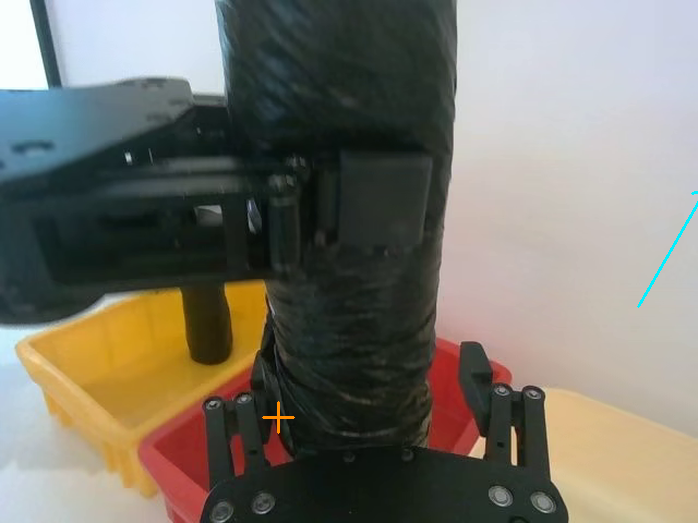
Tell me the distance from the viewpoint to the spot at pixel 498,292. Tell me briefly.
42.0 centimeters, roughly.
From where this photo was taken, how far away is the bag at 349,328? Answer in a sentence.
It's 10.7 centimeters away.
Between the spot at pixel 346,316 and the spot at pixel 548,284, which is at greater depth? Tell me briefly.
The spot at pixel 548,284, by depth.
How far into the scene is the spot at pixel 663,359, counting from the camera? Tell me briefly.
Approximately 34.3 centimeters.
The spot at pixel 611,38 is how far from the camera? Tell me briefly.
Maybe 29.5 centimeters.
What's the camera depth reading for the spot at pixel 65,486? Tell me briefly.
32.9 centimeters or so.
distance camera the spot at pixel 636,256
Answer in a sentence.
The camera is 33.1 centimeters from the spot at pixel 636,256.
